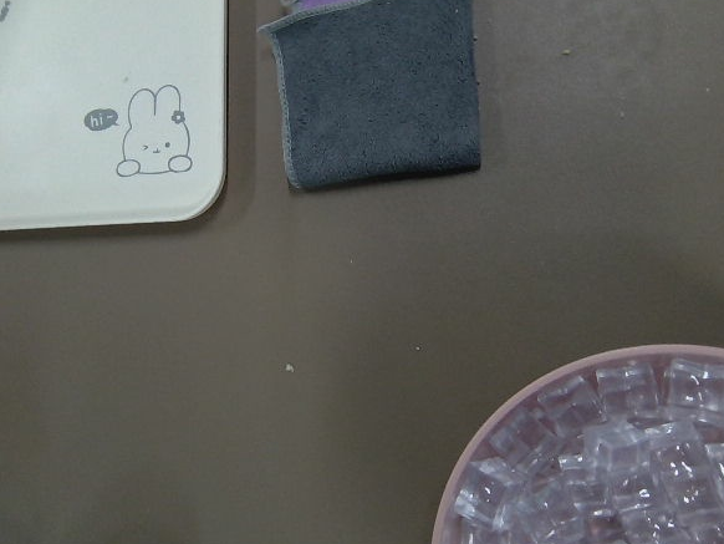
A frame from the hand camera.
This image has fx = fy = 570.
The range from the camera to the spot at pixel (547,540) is 0.276 metres.
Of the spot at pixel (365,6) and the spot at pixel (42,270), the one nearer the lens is the spot at pixel (365,6).
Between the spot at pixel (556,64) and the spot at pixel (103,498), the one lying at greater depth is the spot at pixel (103,498).
